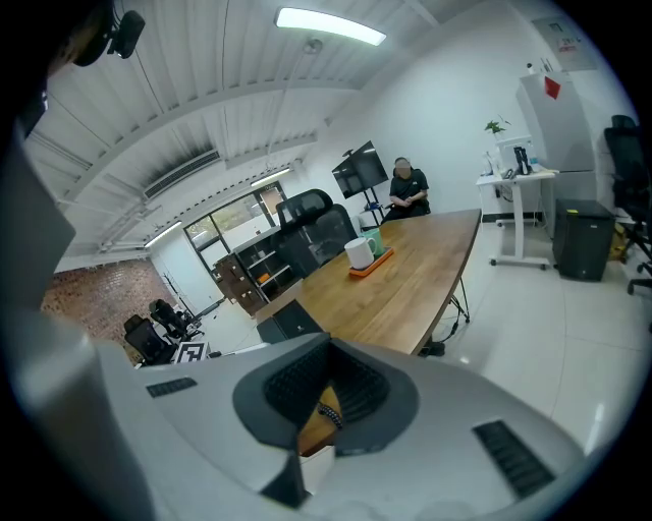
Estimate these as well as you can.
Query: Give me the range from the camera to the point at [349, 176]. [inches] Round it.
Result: 100 inches
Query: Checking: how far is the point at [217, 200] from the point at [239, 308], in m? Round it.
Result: 2.84 metres
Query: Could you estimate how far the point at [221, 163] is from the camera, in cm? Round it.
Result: 193 centimetres
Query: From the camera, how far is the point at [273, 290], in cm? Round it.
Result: 220 centimetres
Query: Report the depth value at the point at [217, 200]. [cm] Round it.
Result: 340 centimetres
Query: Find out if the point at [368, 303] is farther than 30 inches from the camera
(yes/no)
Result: no
